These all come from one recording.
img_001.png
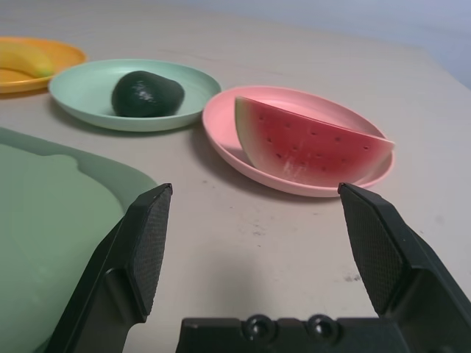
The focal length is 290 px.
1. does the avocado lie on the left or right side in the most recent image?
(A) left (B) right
A
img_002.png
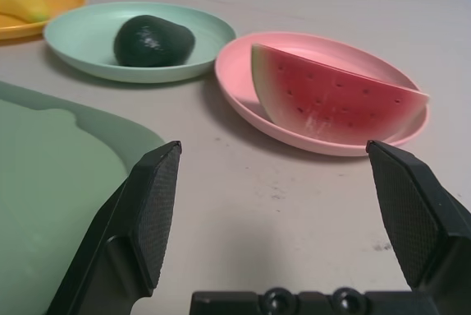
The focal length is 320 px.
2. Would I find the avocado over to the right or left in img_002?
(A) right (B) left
B
